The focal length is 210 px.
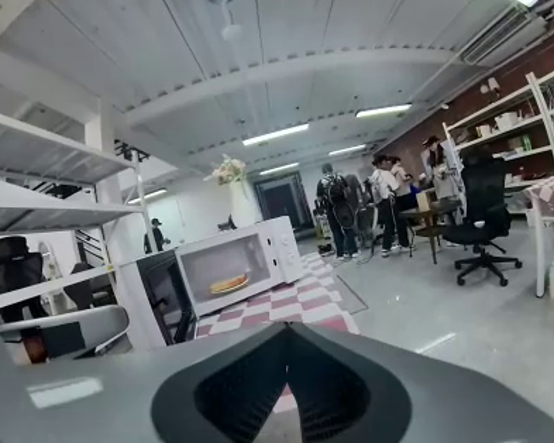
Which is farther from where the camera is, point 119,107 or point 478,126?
point 478,126

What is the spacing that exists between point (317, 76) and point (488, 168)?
8.395 ft

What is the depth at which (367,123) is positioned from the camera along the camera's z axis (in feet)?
14.643

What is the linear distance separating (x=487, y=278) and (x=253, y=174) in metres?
4.734

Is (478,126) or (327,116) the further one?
(327,116)

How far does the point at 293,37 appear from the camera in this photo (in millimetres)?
1934

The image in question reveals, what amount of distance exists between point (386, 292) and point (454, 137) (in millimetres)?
3639

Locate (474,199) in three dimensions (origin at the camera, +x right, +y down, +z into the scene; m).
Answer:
(1.903, -0.216, 1.582)

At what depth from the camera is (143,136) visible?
9.555 ft

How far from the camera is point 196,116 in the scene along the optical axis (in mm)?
3125

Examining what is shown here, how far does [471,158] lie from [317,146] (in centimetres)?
348.6

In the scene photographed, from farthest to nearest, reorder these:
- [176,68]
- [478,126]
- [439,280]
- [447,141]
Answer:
[447,141] → [478,126] → [176,68] → [439,280]

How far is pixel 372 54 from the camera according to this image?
7.376 ft

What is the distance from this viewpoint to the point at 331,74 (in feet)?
9.098

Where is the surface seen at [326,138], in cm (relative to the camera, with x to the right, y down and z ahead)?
(112.1, -190.9, 464.5)

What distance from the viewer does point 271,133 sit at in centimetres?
359.1

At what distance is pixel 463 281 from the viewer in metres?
1.494

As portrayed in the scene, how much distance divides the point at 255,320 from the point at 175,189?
4872mm

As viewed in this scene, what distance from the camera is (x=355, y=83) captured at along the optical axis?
3116 mm

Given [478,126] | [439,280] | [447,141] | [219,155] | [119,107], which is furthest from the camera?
[219,155]

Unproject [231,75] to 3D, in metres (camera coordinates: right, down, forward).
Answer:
(-0.579, -1.803, 2.329)

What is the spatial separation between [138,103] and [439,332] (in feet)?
12.777

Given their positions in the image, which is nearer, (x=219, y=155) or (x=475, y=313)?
(x=475, y=313)
